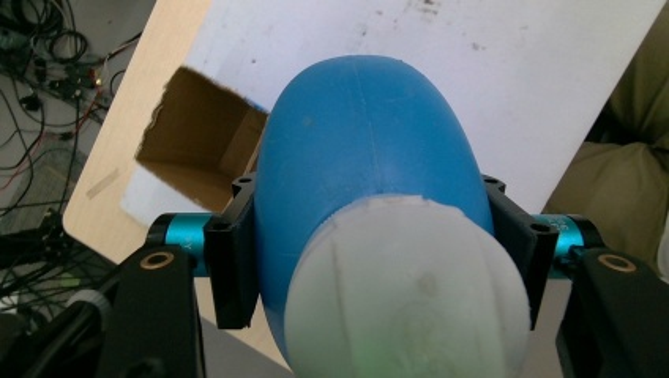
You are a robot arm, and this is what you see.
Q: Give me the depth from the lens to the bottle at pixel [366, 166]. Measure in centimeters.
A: Looks like 8.0 centimeters.
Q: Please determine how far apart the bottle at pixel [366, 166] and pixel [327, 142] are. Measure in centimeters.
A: Roughly 1.2 centimeters in a straight line.
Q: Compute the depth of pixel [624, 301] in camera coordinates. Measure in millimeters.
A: I'd say 61 millimeters.
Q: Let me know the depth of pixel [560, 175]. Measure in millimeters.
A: Pixel [560, 175] sits about 406 millimeters away.
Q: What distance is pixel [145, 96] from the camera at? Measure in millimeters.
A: Looks like 489 millimeters.
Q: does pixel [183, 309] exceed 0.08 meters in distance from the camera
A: nope
